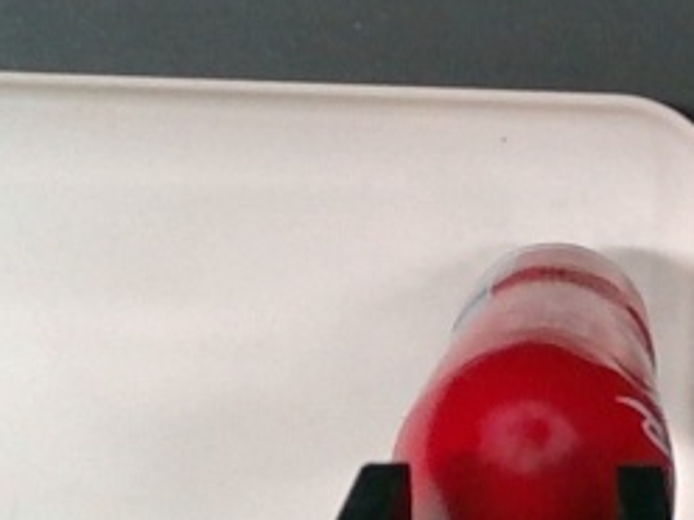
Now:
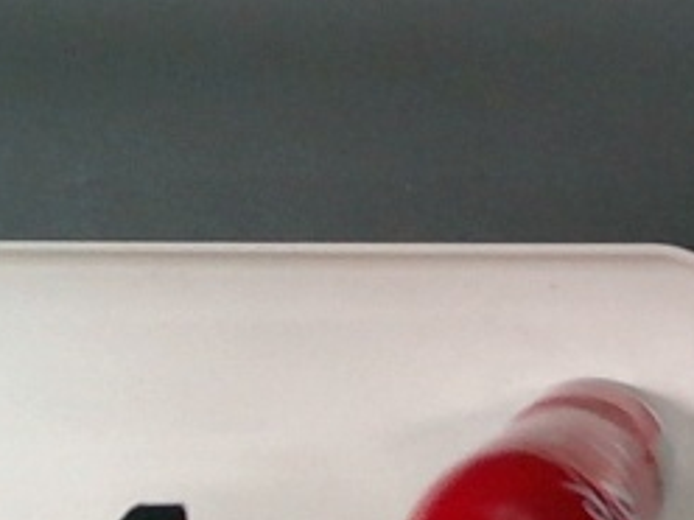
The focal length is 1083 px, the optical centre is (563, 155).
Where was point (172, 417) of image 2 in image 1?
[98, 263]
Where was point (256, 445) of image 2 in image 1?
[189, 294]
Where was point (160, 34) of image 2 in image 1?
out of view
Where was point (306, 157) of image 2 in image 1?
out of view
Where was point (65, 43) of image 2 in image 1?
out of view
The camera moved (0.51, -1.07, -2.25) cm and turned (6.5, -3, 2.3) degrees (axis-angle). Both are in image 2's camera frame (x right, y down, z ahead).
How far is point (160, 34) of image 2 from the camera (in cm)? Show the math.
In image 1: out of view, so can't triangulate
Depth by eye ≈ 38.1 cm
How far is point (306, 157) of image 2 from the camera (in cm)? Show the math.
In image 1: out of view, so can't triangulate
Depth by eye ≈ 36.9 cm
